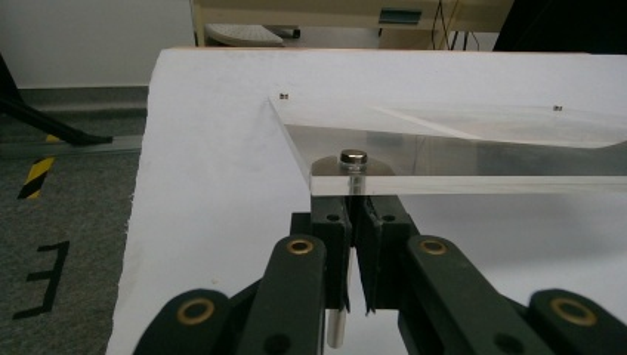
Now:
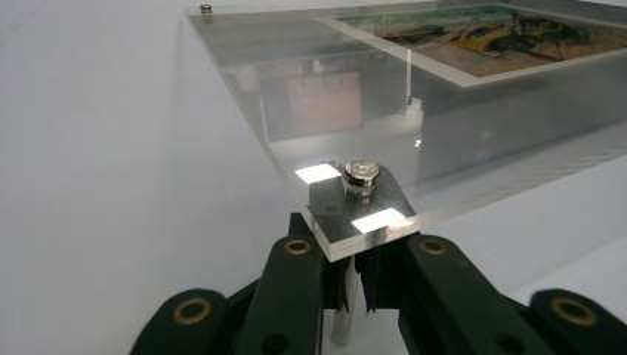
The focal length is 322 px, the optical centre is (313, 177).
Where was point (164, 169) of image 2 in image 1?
[466, 240]
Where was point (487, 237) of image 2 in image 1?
out of view
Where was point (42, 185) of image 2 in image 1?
hidden
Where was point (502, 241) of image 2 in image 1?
out of view
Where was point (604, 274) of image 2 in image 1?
out of view
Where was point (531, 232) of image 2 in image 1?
out of view
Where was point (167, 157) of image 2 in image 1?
[462, 231]
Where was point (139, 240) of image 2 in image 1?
hidden
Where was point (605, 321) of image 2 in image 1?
on the gripper
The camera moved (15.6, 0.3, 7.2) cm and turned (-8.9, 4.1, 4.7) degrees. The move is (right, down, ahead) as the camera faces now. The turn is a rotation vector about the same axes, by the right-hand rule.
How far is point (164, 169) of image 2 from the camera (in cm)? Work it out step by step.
In image 1: (466, 240)
Lens distortion: small
Without the rotation = (466, 240) rotated by (8.9, -4.1, -4.7) degrees = (439, 177)
Parallax in x = 439 - 164 = 275 px
Pixels from centre = 439 - 313 = 126 px
Depth = (focal length * move right - pixels from centre * move ahead) / parallax = (322 * 15.6 - 126 * 7.2) / 275 = (5023.2 - 907.2) / 275 = 4116 / 275 = 15.0 cm
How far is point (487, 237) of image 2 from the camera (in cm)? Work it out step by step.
In image 1: out of view, so can't triangulate
Depth ≈ 14.3 cm
